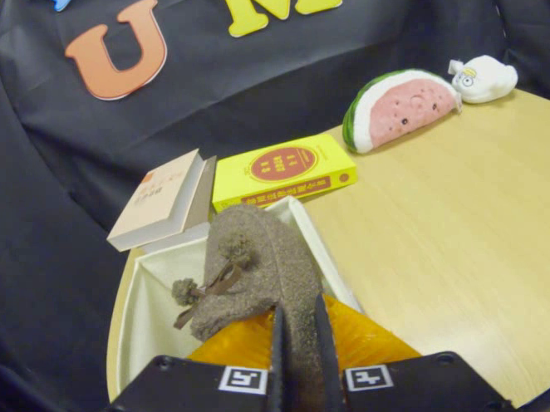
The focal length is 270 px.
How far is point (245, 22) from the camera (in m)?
0.62
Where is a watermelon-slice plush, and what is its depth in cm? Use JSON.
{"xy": [407, 99], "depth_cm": 52.2}
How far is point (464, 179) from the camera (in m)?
0.42
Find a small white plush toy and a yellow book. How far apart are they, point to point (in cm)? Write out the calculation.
Small white plush toy: at (484, 78), depth ≈ 52.5 cm
Yellow book: at (300, 168), depth ≈ 50.4 cm
Difference across the image ≈ 54.5 cm
Depth difference = 52.5 - 50.4 = 2.1 cm
Distance = √(difference across the image² + depth difference²) = √(54.5² + 2.1²) = 54.5 cm
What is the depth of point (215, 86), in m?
0.69
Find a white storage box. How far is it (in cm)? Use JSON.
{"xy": [149, 338], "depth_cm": 18.0}
